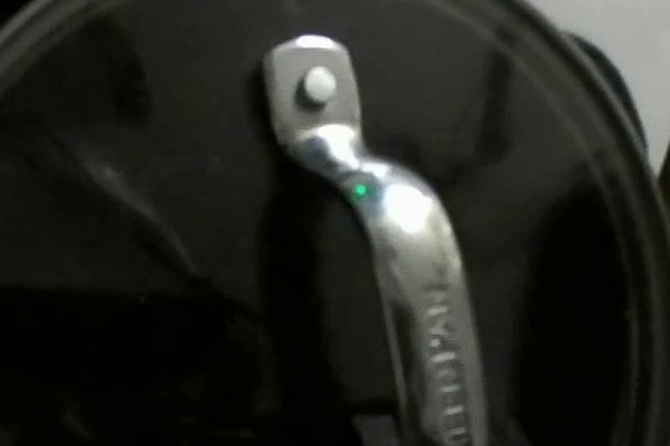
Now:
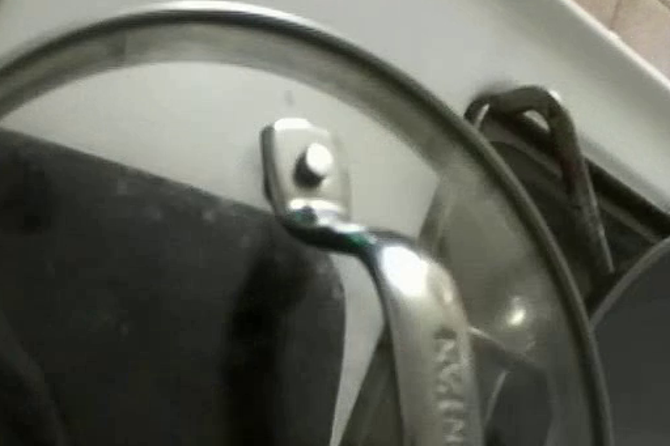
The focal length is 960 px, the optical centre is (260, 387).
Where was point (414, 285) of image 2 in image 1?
moved
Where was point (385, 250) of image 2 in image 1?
moved
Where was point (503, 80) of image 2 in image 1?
out of view
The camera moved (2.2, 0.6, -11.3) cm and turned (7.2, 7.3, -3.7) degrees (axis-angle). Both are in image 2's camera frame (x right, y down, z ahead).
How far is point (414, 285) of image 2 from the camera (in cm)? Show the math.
Match in image 1: it moved, so can't triangulate
Depth ~ 15.7 cm
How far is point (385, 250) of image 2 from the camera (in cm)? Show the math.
Match in image 1: it moved, so can't triangulate
Depth ~ 16.2 cm
